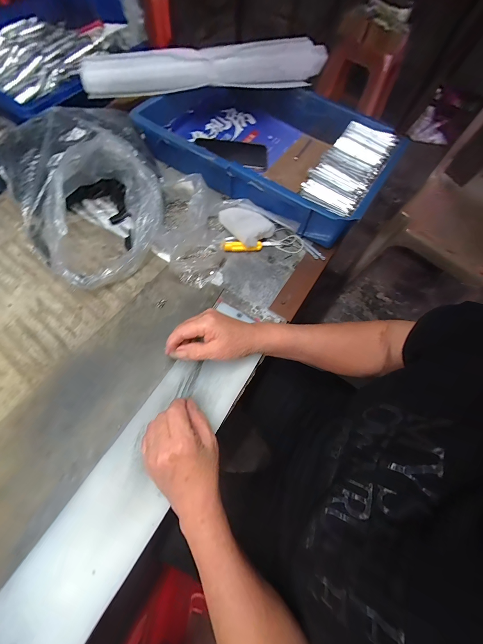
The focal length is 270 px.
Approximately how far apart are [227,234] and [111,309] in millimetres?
221

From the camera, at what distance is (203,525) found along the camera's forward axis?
0.868ft

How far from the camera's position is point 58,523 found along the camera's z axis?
288 mm

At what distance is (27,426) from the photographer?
325mm

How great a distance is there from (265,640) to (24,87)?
0.810m

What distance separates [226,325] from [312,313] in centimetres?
85.4

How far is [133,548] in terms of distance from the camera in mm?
280

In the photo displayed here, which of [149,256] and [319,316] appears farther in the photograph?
[319,316]

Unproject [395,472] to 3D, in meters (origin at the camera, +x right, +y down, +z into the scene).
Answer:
(0.121, 0.118, 0.215)

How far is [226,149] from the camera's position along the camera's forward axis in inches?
21.87

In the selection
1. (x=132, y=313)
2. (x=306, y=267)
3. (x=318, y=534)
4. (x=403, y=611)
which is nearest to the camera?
(x=403, y=611)

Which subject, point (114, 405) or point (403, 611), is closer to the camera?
point (403, 611)

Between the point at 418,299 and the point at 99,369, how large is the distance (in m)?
1.207

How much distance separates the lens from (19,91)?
47.2cm

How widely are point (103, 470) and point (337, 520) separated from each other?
25.3 centimetres

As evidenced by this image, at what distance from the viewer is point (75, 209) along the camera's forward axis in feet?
1.512

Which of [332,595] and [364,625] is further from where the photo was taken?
[332,595]

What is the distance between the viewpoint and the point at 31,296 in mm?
395

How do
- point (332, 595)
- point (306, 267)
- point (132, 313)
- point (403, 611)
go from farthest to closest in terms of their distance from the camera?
1. point (306, 267)
2. point (132, 313)
3. point (332, 595)
4. point (403, 611)

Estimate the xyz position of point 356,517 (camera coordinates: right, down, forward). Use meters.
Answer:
(0.095, 0.162, 0.227)

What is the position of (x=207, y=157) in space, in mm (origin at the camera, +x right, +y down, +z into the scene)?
(-54, -261, 436)

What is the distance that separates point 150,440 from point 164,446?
28 millimetres

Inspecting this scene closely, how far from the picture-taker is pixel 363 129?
1.638ft
